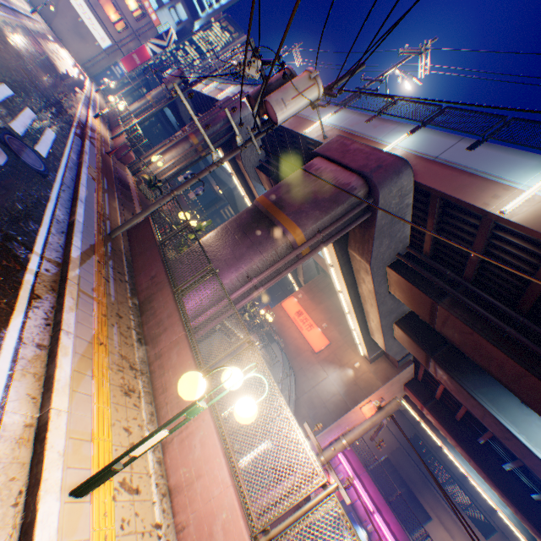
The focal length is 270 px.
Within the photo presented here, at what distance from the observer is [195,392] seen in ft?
8.88

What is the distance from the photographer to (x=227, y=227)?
35.0 feet

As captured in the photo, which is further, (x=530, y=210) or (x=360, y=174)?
(x=360, y=174)

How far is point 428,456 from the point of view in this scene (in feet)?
120

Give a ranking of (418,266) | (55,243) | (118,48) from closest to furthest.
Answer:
(55,243) → (418,266) → (118,48)

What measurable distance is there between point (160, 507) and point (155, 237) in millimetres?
7253

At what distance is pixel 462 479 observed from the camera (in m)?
33.5

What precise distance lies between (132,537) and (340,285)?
12792mm

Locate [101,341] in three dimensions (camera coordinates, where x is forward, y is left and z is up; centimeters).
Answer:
(496, 311, -131)

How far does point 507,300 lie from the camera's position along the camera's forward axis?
9.12m

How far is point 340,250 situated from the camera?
11938 mm

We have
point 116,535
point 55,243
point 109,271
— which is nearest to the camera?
point 116,535

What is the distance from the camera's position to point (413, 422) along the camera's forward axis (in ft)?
127

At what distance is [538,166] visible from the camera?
776cm

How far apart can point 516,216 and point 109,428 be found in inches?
398

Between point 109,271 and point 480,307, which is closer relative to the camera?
point 109,271

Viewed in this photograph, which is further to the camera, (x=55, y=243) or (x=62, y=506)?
(x=55, y=243)

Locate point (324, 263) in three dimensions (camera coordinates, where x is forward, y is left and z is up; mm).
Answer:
(21125, -4192, 561)

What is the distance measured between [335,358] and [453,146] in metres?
18.2

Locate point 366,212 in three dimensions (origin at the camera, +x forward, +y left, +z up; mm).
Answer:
(9664, -3428, 2069)

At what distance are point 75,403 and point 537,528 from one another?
26345mm

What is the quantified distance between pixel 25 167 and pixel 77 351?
5.72 metres

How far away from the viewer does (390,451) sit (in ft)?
125
